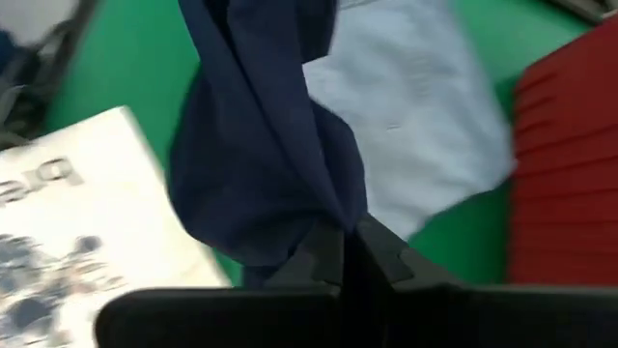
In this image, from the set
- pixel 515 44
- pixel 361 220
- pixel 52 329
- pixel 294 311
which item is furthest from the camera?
pixel 515 44

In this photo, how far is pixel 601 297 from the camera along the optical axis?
3.5 centimetres

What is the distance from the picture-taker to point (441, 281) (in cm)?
5.8

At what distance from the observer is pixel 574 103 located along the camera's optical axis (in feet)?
1.167

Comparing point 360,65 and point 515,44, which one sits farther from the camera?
point 515,44

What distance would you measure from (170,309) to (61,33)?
0.395 metres

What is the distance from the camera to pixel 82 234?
0.937 feet

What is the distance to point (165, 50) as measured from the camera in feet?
1.105

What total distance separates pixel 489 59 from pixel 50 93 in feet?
1.802

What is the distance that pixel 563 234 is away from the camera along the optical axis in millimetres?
337

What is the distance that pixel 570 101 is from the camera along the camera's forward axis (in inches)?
14.24

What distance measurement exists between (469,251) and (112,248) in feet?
1.322

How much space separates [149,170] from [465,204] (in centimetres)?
37.7

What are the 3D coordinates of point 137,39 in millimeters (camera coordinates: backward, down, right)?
(-331, -144, -183)

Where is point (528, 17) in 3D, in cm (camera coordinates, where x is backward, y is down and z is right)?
(-50.5, -25.4, 35.3)

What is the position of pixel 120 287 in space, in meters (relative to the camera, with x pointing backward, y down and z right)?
(-0.289, 0.104, -0.176)

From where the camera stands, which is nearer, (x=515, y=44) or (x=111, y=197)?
(x=111, y=197)

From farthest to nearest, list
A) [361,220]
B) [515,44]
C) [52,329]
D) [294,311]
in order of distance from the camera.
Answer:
[515,44] > [52,329] > [361,220] > [294,311]

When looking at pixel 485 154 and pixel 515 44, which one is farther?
pixel 515 44

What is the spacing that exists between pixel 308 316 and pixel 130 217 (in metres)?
0.316

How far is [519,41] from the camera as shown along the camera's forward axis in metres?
0.490

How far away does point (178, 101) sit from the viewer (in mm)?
332

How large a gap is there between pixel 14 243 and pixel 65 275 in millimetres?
49
